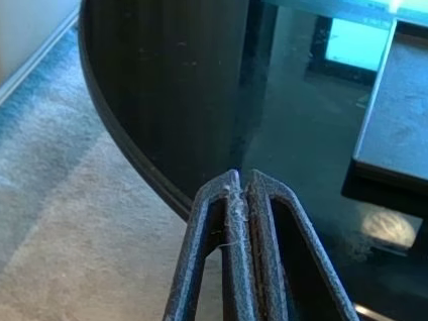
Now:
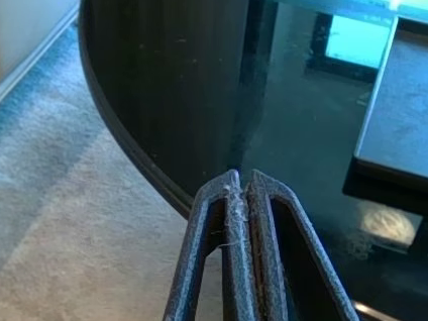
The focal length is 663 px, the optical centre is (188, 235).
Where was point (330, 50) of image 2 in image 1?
[329, 53]
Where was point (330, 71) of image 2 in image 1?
[329, 73]
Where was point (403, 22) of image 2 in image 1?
[402, 25]
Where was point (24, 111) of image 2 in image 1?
[25, 114]
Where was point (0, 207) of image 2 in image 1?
[0, 210]
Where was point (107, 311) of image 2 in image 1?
[107, 313]
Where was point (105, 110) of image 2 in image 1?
[105, 113]
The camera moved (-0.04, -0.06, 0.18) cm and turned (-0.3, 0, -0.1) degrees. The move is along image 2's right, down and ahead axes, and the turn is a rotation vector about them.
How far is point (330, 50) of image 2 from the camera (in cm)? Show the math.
Same point in image 1: (329, 53)
Lens distortion: small
Without the rotation = (329, 53) rotated by (0.3, 0, 0.1) degrees = (330, 50)
Disparity in x = 330 - 330 = 0 px, too small to triangulate
Depth by eye ≈ 67.2 cm
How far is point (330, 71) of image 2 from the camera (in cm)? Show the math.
Same point in image 1: (329, 73)
Lens distortion: small
Without the rotation = (329, 73) rotated by (0.3, 0, 0.1) degrees = (329, 70)
Disparity in x = 329 - 330 = -1 px, too small to triangulate
Depth by eye ≈ 64.9 cm
